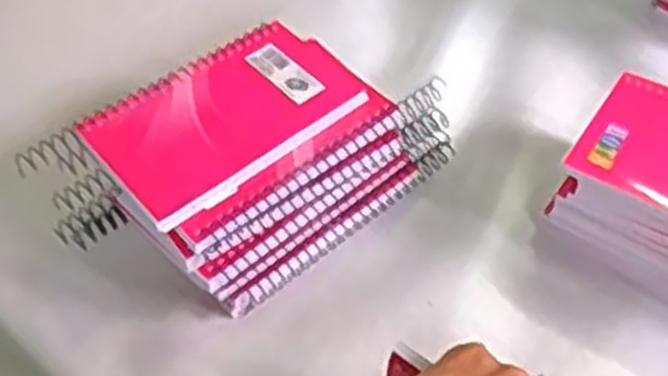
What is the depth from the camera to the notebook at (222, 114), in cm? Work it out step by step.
Edge pixels: (116, 181), (322, 45)
Real size across the view ≈ 13.1 cm
Size in pixels = √((322 − 116)² + (181 − 45)²) = 247 px
Focal length ≈ 910 px
Distance from the camera = focal length × real size / size in pixels = 910 × 13.1 / 247 = 48.3 cm
